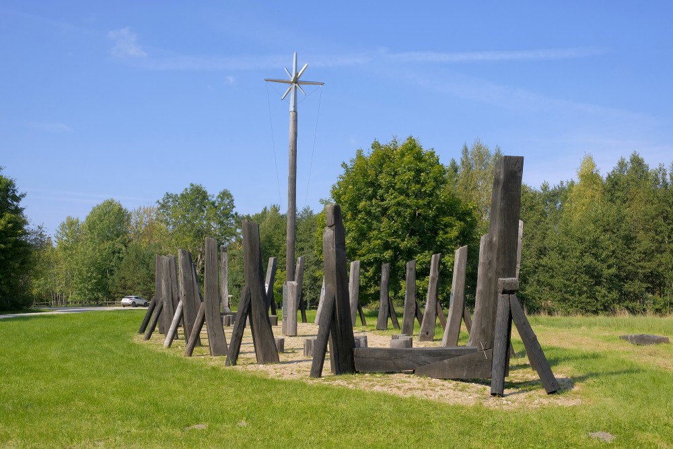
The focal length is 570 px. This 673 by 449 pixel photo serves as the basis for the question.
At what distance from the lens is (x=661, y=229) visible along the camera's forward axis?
130ft

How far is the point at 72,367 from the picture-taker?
10039mm

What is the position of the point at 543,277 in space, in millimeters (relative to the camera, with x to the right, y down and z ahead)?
(16613, 4214, 45906)

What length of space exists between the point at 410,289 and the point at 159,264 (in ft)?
25.1

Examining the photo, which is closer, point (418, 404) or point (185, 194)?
point (418, 404)

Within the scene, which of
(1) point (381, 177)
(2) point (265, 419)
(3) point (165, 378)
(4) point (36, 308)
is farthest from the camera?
(4) point (36, 308)

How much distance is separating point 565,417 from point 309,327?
15360mm

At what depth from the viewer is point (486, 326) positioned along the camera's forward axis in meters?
8.84

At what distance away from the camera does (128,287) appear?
5838 cm

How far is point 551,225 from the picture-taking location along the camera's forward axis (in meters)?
49.5

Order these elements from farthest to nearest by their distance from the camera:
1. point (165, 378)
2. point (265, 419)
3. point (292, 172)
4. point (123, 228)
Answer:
point (123, 228) → point (292, 172) → point (165, 378) → point (265, 419)

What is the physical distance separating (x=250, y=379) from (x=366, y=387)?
188 cm

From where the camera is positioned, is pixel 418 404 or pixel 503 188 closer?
pixel 418 404

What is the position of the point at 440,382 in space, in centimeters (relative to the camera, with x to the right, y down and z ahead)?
(158, 240, 871)

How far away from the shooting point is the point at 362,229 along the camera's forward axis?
97.9 ft

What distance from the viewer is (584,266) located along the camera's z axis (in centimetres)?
4131

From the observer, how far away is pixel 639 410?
6.63m

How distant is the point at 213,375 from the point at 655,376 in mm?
6945

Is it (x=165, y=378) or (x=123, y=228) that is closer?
(x=165, y=378)

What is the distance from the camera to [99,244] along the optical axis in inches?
2628

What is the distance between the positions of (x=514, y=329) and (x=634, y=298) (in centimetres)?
3104

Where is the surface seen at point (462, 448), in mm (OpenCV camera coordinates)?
(1165, 2070, 5281)

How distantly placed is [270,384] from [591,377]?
5.04m
